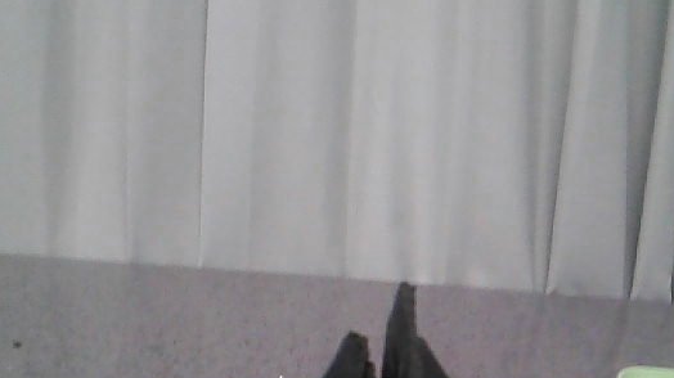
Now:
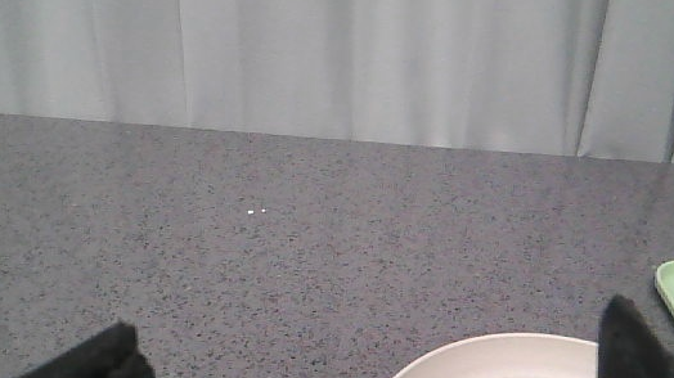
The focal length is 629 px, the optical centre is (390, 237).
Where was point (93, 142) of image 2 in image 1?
[113, 278]
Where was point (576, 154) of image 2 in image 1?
[545, 291]
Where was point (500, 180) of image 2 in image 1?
[479, 310]
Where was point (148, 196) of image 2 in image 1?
[163, 319]
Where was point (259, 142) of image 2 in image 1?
[262, 279]
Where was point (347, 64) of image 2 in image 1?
[343, 213]
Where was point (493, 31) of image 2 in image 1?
[466, 185]
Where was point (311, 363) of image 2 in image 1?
out of view
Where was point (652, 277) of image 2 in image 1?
out of view
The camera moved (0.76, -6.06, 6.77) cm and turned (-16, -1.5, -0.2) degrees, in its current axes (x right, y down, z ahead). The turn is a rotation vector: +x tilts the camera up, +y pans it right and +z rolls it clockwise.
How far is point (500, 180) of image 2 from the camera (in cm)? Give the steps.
Same point in image 1: (479, 310)
Lens distortion: small
Without the rotation = (479, 310) rotated by (16, 1.5, 0.2) degrees = (497, 133)
Shift in y = 133 − 180 = -47 px
Pixels from centre = 133 − 237 = -104 px
Depth = (focal length × move down − pixels from centre × move ahead) ÷ shift = (629 × (-6.06) − (-104) × 6.77) ÷ (-47) = (-3811.74 − (-704.08)) ÷ (-47) = -3107.66 ÷ (-47) = 66.1 cm
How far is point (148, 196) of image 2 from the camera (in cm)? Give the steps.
Same point in image 1: (163, 319)
Lens distortion: small
Without the rotation = (163, 319) rotated by (16, 1.5, 0.2) degrees = (181, 141)
Shift in y = 141 − 196 = -55 px
Pixels from centre = 141 − 237 = -96 px
Depth = (focal length × move down − pixels from centre × move ahead) ÷ shift = (629 × (-6.06) − (-96) × 6.77) ÷ (-55) = (-3811.74 − (-649.92)) ÷ (-55) = -3161.82 ÷ (-55) = 57.5 cm
